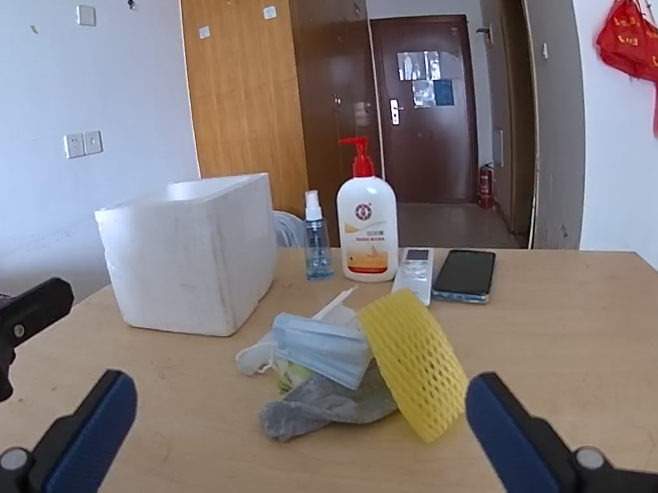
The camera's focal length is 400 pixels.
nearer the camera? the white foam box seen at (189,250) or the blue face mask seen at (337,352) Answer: blue face mask
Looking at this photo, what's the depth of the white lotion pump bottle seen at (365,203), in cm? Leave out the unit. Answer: 51.5
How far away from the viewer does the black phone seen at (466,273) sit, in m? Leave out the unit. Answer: 0.513
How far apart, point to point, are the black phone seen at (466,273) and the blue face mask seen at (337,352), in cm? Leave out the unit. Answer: 28.9
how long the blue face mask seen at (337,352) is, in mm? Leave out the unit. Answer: 86
